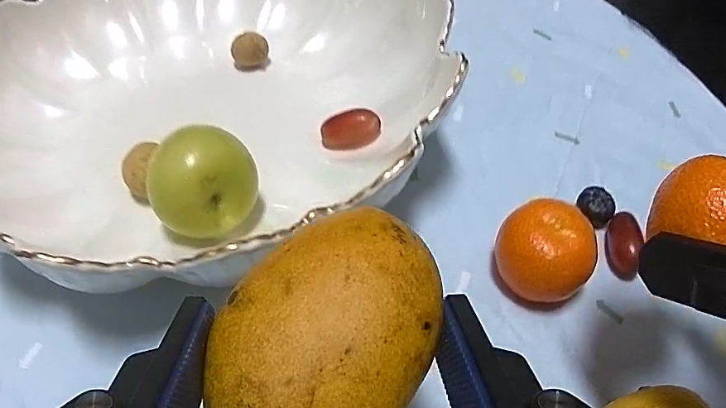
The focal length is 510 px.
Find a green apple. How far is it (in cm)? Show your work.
Position in the image: (204, 180)
Opposite edges: (167, 136), (236, 228)
Size in the image = sqrt((236 - 167)^2 + (228 - 136)^2) = 115 px
Real size ≈ 4.7 cm
Depth = focal length * real size / size in the image = 510 * 4.7 / 115 = 20.8 cm
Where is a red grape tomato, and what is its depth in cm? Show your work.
Position in the image: (351, 128)
Opposite edges: (319, 129), (381, 129)
Size in the image = 381 - 319 = 62 px
Real size ≈ 3.1 cm
Depth = focal length * real size / size in the image = 510 * 3.1 / 62 = 25.5 cm
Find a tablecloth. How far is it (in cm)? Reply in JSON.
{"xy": [570, 79], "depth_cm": 30.8}
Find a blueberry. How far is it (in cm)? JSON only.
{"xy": [597, 204], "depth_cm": 22.4}
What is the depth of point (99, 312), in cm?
20.4
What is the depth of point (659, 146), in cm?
26.1
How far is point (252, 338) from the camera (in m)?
0.101
